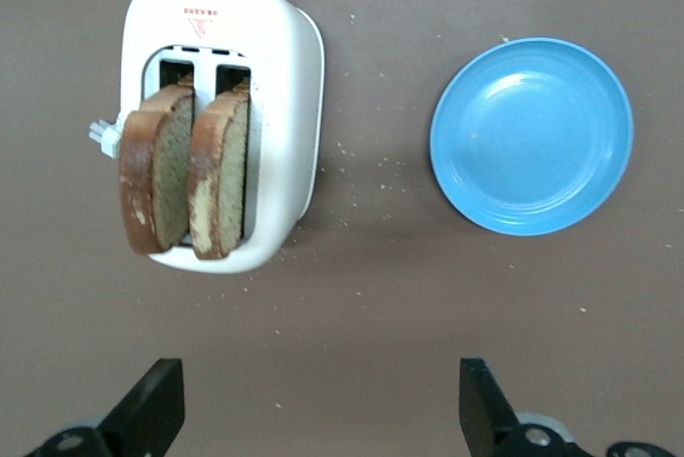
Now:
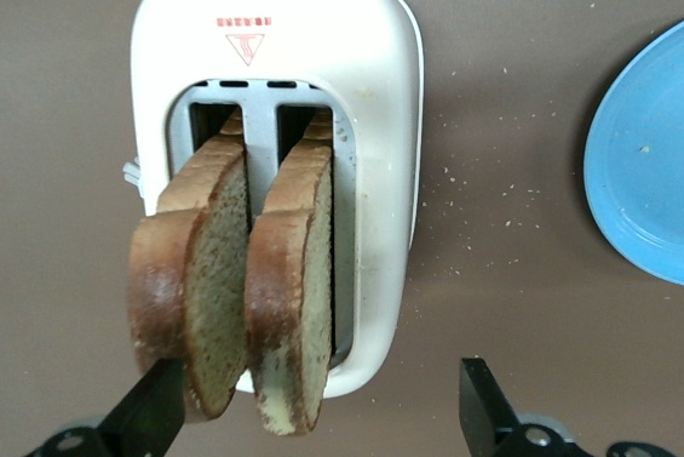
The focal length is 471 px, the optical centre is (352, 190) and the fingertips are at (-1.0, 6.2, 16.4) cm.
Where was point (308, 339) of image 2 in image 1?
[224, 194]
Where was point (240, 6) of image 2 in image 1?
[198, 2]
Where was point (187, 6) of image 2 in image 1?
out of view
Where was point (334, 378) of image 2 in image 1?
[240, 252]
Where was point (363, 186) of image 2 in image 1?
[267, 118]
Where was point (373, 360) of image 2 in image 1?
[268, 240]
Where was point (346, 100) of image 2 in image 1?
[259, 63]
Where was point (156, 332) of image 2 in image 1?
[134, 174]
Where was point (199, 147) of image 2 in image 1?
[163, 87]
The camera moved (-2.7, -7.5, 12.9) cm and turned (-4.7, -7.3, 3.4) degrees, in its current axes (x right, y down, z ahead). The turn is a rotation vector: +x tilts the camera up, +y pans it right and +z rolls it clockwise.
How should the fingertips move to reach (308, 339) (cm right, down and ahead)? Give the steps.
Match in image 1: (224, 194)
Lens distortion: small
Without the rotation = (224, 194) rotated by (4.7, 7.3, -3.4) degrees = (286, 161)
Parallax in y = 161 − 339 = -178 px
Pixels from centre = 161 − 190 = -29 px
Depth = (focal length × move down − pixels from centre × move ahead) ÷ parallax = (471 × (-7.5) − (-29) × 12.9) ÷ (-178) = (-3532.5 − (-374.1)) ÷ (-178) = -3158.4 ÷ (-178) = 17.7 cm
Right of the camera = (x − centre x) × depth ÷ focal length = (308 − 352) × 17.7 ÷ 471 = -1.7 cm
Down from the camera = (y − centre y) × depth ÷ focal length = (339 − 190) × 17.7 ÷ 471 = 5.6 cm
From the fingertips = (right, down, depth) − fingertips = (-1.7, 5.6, 17.7) − (-1.0, 6.2, 16.4) = (-0.7, -0.6, 1.3) cm
Between the fingers? maybe
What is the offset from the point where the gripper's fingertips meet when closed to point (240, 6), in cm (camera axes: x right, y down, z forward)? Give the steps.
Match in image 1: (198, 2)
Lens distortion: small
Without the rotation = (198, 2) rotated by (4.7, 7.3, -3.4) degrees = (246, -29)
Parallax in y = -29 − 6 = -35 px
Pixels from centre = -29 − 190 = -219 px
Depth = (focal length × move down − pixels from centre × move ahead) ÷ parallax = (471 × (-7.5) − (-219) × 12.9) ÷ (-35) = (-3532.5 − (-2825.1)) ÷ (-35) = -707.4 ÷ (-35) = 20.2 cm
Right of the camera = (x − centre x) × depth ÷ focal length = (240 − 352) × 20.2 ÷ 471 = -4.8 cm
Down from the camera = (y − centre y) × depth ÷ focal length = (6 − 190) × 20.2 ÷ 471 = -7.9 cm
From the fingertips = (right, down, depth) − fingertips = (-4.8, -7.9, 20.2) − (-1.0, 6.2, 16.4) = (-3.8, -14.1, 3.8) cm
Between the fingers? no
